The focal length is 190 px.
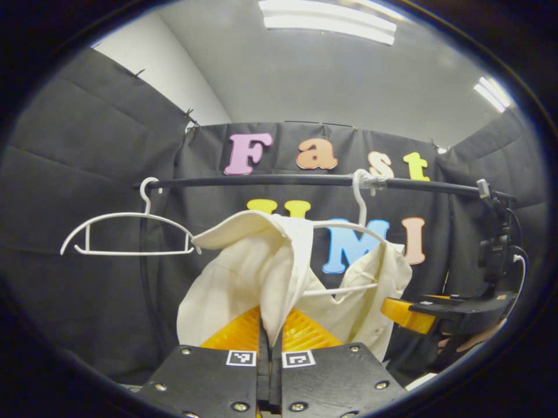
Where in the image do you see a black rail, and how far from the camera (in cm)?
[269,181], 31.8 cm

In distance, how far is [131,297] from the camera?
0.604m

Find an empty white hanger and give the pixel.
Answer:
(131, 232)

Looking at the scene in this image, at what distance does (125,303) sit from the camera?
55.3cm

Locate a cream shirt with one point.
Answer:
(240, 278)

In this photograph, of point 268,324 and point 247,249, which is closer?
point 268,324

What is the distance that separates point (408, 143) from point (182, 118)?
5.552 ft

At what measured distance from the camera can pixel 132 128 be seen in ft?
2.423

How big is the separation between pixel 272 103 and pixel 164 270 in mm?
2530

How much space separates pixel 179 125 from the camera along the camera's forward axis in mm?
1153

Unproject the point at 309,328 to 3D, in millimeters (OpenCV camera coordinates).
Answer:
(20, 83, 91)

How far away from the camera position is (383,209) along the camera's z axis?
902 mm

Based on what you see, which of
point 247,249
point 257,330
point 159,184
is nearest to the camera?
point 257,330

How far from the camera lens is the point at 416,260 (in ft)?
2.755

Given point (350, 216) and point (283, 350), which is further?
point (350, 216)

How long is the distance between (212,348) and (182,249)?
3.178ft

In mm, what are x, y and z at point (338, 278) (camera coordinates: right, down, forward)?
(309, 400, 854)

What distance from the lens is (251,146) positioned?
1.130 metres

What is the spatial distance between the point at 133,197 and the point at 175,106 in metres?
0.925

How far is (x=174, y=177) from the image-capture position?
109.0 cm
